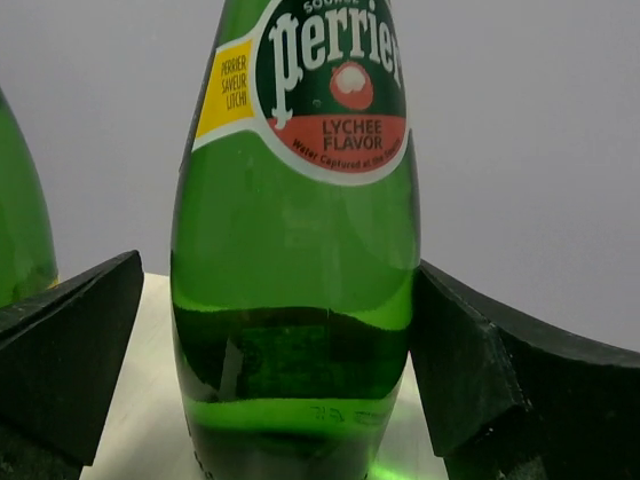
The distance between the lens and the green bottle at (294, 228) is 9.5 centimetres.
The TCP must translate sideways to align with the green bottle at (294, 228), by 0.8 centimetres to the right.
